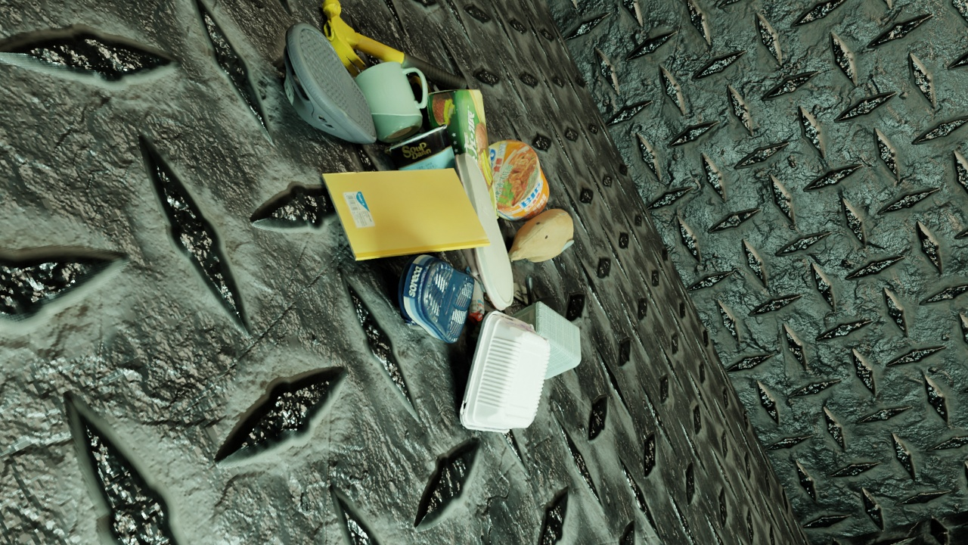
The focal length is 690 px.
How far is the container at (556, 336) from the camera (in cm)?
124.7
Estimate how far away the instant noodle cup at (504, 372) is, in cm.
102.5
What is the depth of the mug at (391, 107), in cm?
110.9
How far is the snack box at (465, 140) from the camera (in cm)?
121.9
